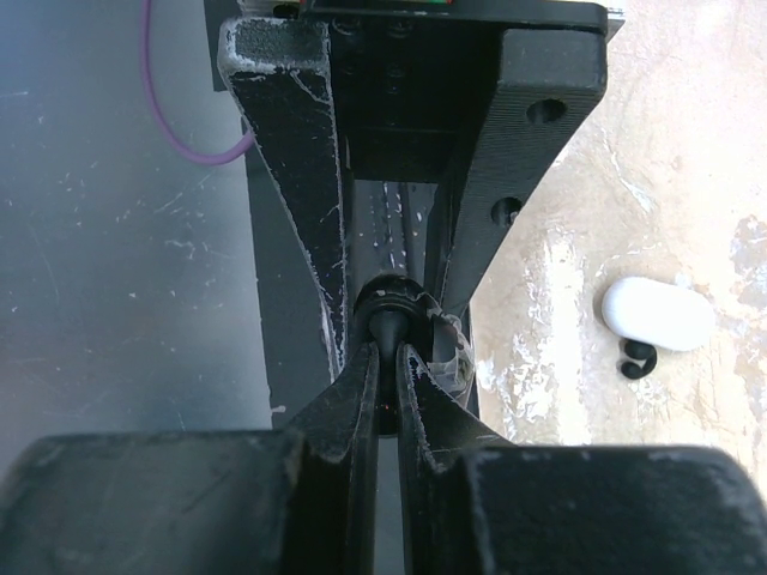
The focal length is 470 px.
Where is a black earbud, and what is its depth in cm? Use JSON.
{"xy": [642, 352], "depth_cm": 30.4}
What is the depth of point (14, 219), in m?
0.368
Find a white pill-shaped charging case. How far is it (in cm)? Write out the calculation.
Position in the image: (645, 310)
Opposite edges: (603, 299), (713, 328)
Size in pixels = √((713 − 603)² + (328 − 299)²) = 114 px
Real size ≈ 6.7 cm
Depth = focal length × real size ÷ size in pixels = 470 × 6.7 ÷ 114 = 27.6 cm
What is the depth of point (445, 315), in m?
0.143
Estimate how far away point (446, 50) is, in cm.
9.8
